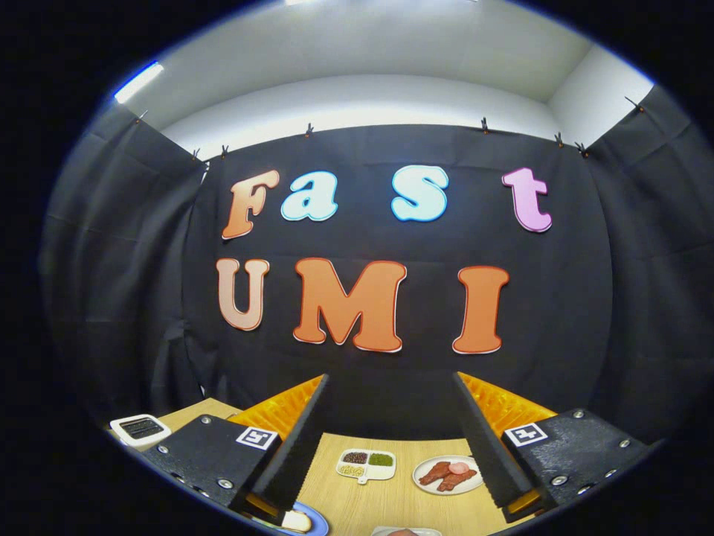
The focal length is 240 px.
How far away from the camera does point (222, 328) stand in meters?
0.96

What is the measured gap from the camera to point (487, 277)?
2.091 ft

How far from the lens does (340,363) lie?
72.0cm

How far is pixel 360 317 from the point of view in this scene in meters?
0.72

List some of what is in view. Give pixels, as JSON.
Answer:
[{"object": "small divided dish", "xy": [366, 465]}, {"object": "blue plate", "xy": [312, 515]}, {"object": "wooden worktop", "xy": [386, 499]}, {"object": "white toaster", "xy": [140, 429]}]

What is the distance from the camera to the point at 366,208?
798mm

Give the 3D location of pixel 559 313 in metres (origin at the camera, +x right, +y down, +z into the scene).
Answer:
(0.620, 0.156, 0.550)

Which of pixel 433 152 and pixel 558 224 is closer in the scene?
pixel 558 224

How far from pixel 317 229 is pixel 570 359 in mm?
1010

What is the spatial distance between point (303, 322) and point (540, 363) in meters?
0.79

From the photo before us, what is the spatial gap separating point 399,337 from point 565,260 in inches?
24.21

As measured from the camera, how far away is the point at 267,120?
55.51 inches

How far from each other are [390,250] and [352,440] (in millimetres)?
732

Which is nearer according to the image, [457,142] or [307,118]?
[457,142]

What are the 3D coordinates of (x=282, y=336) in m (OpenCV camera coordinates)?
(-0.272, 0.276, 0.817)

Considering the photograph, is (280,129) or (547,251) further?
(280,129)

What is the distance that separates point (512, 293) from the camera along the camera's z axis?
61.0 centimetres

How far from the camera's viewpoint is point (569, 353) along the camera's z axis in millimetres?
509
